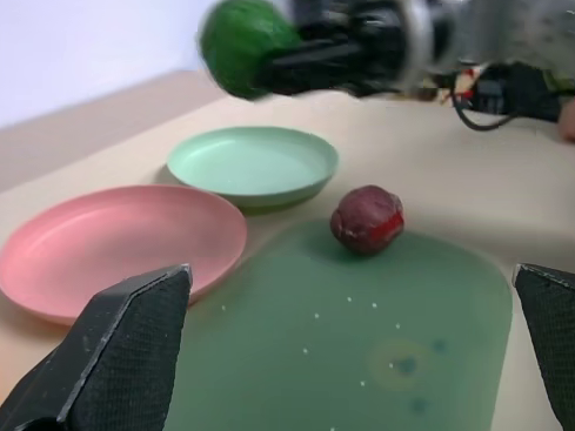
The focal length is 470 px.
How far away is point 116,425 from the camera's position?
0.066 metres

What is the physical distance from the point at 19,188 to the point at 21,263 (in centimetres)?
18.0

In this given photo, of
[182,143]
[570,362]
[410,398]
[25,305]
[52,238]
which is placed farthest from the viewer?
[182,143]

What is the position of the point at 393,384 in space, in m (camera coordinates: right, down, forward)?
(0.064, 0.102, 0.273)

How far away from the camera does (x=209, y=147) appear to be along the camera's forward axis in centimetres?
57.9

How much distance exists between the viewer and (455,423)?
25.0cm

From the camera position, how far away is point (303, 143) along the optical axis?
22.85 inches

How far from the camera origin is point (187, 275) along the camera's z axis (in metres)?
0.095

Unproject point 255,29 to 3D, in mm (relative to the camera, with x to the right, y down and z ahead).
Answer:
(-19, -111, 286)

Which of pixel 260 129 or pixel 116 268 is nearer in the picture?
pixel 116 268

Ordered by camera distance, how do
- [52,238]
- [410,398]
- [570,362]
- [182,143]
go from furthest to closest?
[182,143] → [52,238] → [410,398] → [570,362]

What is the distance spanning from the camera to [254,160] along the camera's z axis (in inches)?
22.10

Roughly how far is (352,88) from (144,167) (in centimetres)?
32.4

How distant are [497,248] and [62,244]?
1.230ft

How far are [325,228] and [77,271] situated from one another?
21.0 centimetres

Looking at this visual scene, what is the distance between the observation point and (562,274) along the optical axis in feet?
0.279

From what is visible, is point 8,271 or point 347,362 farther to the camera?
point 8,271

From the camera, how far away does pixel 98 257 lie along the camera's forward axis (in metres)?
0.387

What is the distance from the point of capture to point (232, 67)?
296 mm

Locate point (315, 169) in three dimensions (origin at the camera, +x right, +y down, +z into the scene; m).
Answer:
(0.033, -0.052, 0.534)

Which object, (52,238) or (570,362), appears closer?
(570,362)

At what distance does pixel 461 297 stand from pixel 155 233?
0.865 ft
